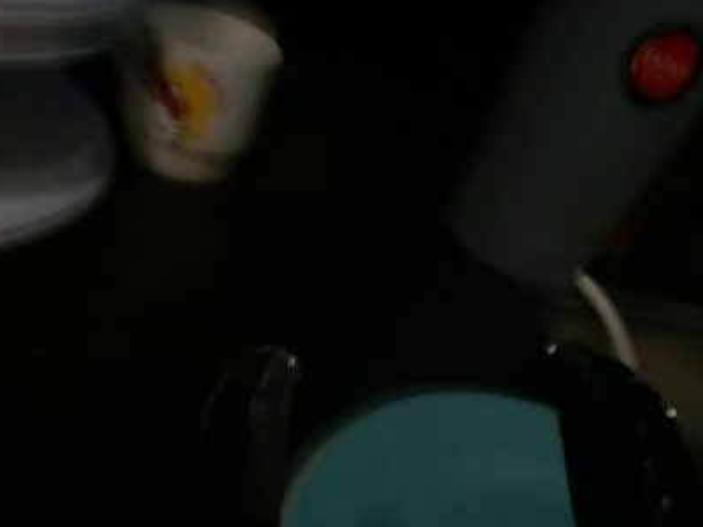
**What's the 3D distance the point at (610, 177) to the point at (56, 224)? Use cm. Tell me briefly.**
Close to 30.4 cm.

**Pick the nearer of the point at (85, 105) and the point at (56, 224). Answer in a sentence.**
The point at (56, 224) is closest.

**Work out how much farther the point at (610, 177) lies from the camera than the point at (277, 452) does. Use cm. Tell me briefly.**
Close to 32.6 cm.

